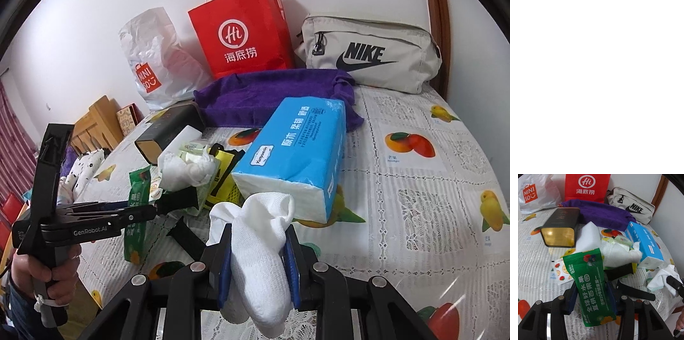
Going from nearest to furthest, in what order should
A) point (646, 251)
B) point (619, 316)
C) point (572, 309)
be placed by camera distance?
point (572, 309), point (619, 316), point (646, 251)

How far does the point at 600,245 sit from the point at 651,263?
0.153 meters

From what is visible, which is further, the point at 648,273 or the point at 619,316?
the point at 648,273

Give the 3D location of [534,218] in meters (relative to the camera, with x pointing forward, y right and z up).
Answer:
(0.226, -0.289, 0.184)

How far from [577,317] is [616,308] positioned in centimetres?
8.4

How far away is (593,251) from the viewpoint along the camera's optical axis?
11.1 centimetres

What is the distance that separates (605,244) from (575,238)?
0.071 meters

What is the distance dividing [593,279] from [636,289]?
11.3 centimetres

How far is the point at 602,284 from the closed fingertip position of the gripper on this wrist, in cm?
2.7

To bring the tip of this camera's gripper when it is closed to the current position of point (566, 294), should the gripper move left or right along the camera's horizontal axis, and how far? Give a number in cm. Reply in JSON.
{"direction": "left", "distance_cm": 2.5}

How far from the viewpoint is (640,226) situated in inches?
9.56

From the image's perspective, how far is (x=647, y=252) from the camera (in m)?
0.169

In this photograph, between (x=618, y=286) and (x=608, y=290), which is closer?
(x=608, y=290)

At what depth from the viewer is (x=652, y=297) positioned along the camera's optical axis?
15.2 centimetres

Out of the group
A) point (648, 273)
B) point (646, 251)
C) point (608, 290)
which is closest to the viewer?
point (608, 290)

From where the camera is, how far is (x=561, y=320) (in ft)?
0.133

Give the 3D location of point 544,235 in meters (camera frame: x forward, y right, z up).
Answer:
(0.138, -0.123, 0.051)

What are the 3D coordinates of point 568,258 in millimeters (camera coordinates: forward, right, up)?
(102, -45, -1)

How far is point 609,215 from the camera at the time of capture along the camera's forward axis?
0.346m

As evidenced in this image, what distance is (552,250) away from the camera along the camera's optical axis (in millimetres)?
165

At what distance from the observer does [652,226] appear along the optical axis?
1.991ft

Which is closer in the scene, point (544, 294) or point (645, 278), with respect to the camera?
point (544, 294)

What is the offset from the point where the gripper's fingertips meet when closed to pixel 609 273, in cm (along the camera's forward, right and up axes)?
(1.4, 3.0, 1.4)

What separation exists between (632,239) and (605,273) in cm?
15.8

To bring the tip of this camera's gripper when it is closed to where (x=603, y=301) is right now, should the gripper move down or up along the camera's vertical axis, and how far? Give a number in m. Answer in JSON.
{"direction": "down", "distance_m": 0.021}

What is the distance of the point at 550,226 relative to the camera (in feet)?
0.417

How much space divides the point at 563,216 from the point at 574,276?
142mm
